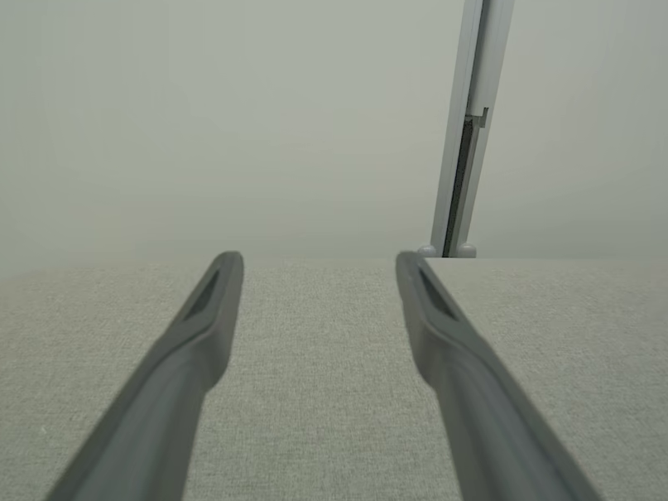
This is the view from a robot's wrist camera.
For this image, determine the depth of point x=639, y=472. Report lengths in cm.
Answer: 22.7
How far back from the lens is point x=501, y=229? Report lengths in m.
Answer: 0.805
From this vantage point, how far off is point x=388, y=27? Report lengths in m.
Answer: 0.624
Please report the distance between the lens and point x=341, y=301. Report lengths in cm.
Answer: 37.9
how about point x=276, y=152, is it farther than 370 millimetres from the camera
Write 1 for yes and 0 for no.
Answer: 1
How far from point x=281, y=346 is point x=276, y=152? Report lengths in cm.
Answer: 45.7
